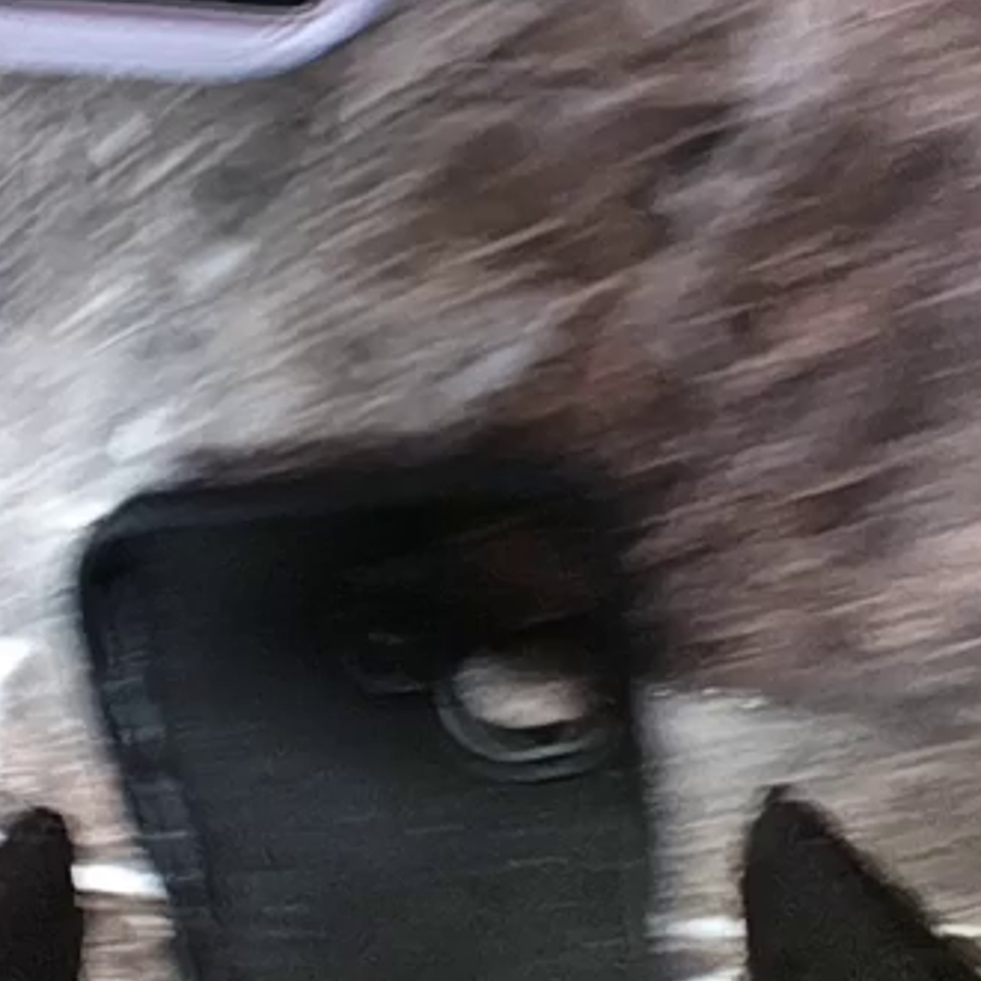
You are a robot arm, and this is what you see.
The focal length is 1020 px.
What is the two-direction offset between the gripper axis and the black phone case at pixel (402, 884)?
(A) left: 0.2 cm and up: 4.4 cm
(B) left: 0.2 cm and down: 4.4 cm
B
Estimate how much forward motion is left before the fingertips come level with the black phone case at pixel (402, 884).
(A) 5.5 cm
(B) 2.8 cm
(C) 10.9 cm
B
